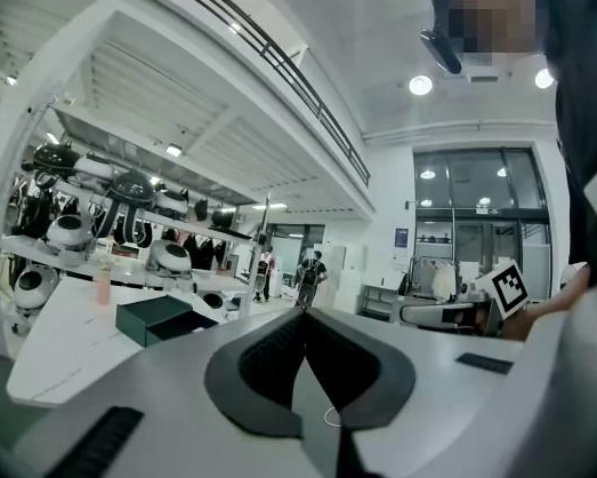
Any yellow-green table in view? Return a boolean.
false

